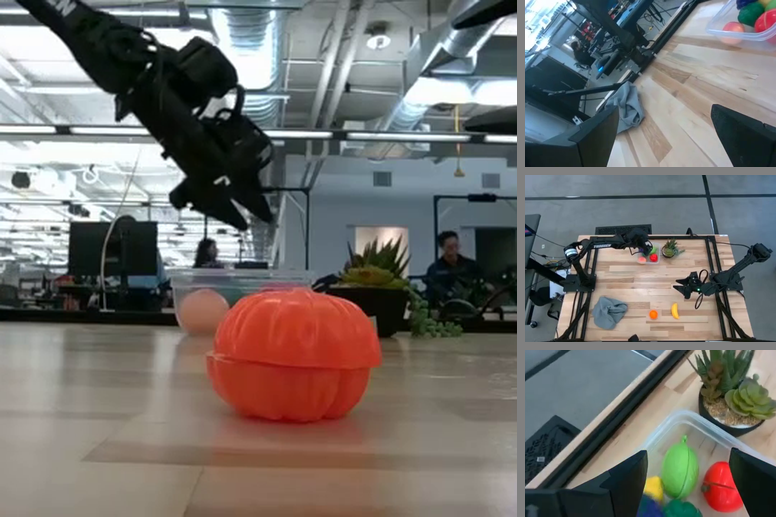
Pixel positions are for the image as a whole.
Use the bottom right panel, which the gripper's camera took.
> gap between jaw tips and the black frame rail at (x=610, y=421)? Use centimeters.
17.8
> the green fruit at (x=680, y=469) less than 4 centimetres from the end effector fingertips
No.
